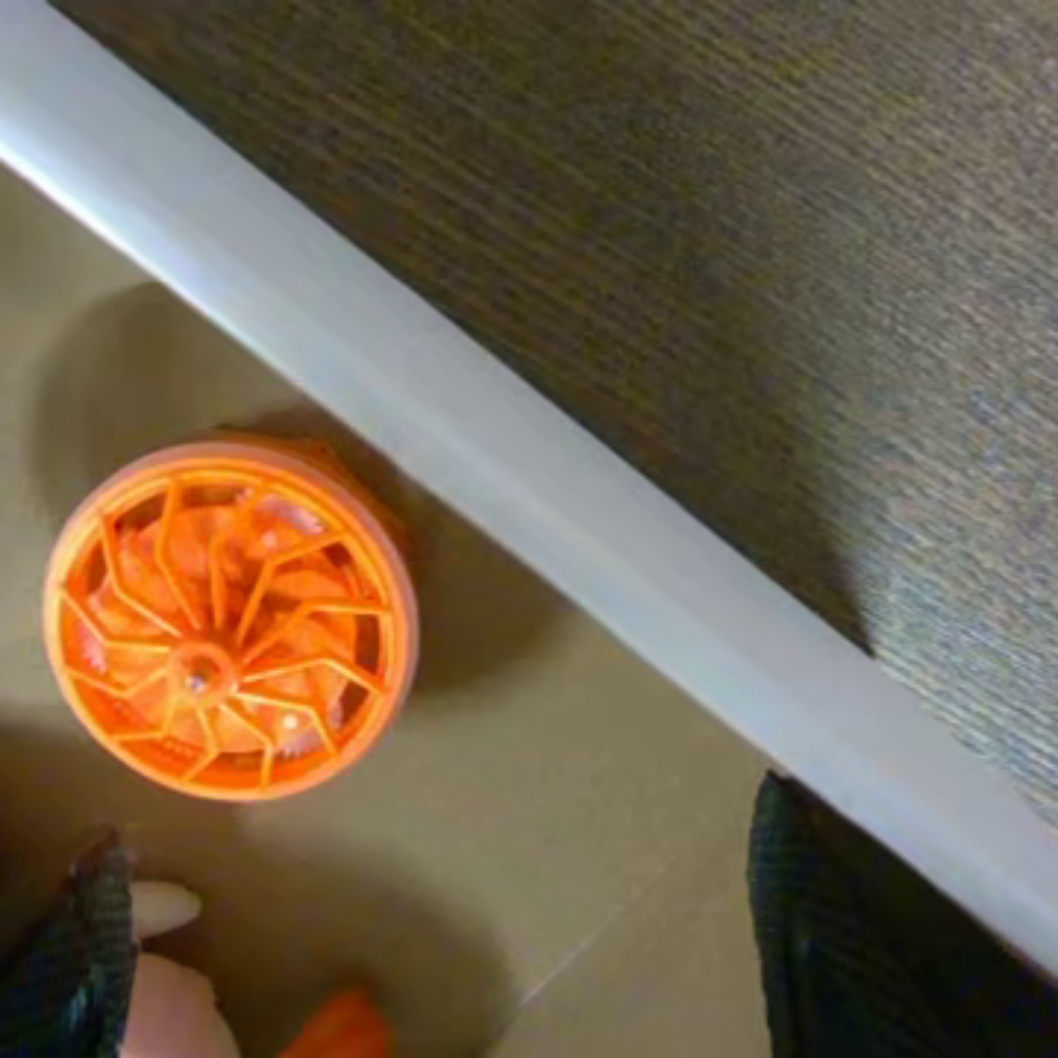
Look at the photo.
**Question:** Scanning this image left to right, as in English, would you reach the orange disc after or before the centre?
**Answer:** Before

**Question:** Which side edge of the frame is the orange disc farthest from: right or left?
**Answer:** Right

